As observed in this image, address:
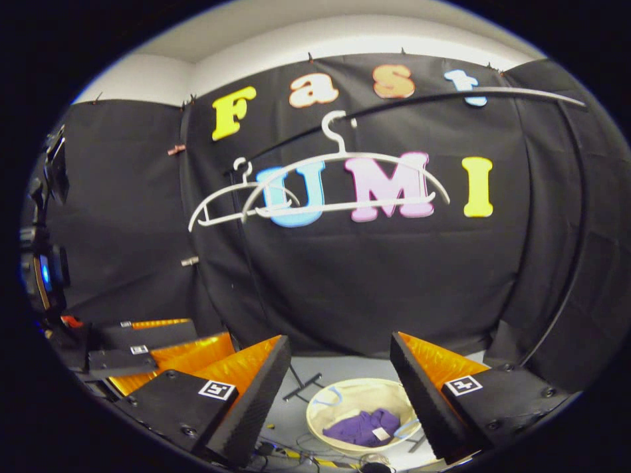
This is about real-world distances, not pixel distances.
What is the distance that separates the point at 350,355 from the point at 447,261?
2.948 ft

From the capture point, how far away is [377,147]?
0.773 metres

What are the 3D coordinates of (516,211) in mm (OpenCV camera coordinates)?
(919, -145, 646)

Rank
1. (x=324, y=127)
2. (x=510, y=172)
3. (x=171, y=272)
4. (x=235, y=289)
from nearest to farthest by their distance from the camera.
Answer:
(x=324, y=127)
(x=510, y=172)
(x=171, y=272)
(x=235, y=289)

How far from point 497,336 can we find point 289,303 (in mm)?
1319

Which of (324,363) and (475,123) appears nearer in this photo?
(475,123)

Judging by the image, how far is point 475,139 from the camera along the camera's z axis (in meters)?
0.641

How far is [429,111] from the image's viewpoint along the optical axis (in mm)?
671

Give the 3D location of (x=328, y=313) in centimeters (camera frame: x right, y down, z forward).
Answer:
(5.9, 44.6, 102.4)

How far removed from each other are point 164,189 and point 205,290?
2.240ft

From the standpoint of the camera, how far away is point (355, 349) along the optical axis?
105.9cm

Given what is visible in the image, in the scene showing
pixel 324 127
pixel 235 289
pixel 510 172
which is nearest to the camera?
pixel 324 127

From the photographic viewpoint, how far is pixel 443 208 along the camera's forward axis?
0.754m

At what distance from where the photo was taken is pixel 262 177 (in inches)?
36.29

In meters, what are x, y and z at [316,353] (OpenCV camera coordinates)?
(-0.010, 0.855, 1.179)

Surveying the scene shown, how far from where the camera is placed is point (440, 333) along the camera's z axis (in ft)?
2.987

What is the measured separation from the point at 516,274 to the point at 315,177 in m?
1.155

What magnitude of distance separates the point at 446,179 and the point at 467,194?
122 mm

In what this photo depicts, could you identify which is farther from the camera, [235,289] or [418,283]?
[235,289]

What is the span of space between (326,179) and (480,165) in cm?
68.6

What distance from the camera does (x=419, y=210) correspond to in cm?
78.4

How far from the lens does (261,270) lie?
1051 millimetres

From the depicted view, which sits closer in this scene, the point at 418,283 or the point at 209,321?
the point at 418,283
